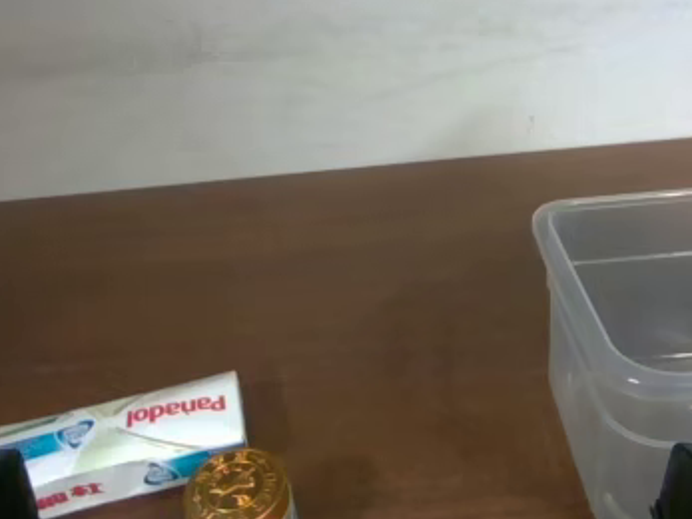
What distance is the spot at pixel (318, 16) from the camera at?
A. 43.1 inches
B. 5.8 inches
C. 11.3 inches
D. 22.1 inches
D
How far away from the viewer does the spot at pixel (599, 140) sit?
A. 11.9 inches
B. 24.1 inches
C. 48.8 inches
B
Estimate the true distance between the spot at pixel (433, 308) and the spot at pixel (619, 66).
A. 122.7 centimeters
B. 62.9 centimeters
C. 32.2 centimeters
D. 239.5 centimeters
C
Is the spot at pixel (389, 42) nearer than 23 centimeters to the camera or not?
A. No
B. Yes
A
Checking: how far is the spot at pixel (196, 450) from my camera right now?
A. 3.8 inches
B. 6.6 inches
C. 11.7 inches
C
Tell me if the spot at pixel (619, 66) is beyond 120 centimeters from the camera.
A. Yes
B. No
B
